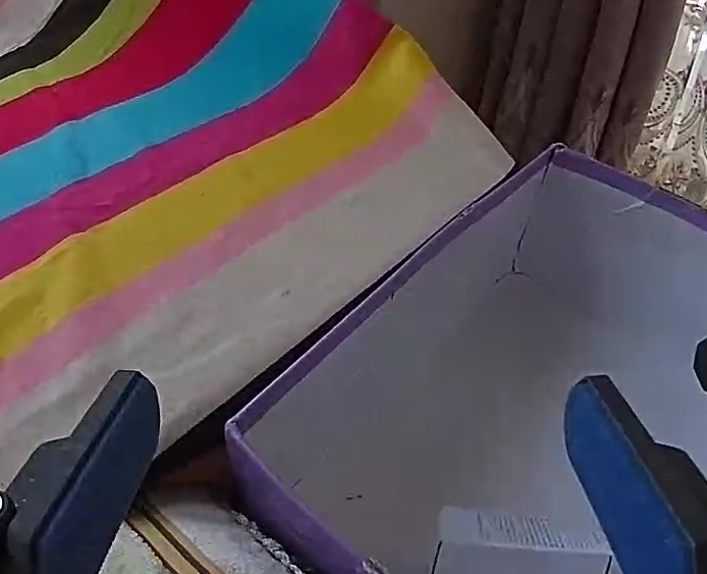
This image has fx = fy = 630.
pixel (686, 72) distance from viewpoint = 38 inches.
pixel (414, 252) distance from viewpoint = 13 inches.
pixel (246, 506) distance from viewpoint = 9 inches.
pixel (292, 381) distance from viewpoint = 10 inches.
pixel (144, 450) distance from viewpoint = 4 inches.
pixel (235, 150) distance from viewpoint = 15 inches.
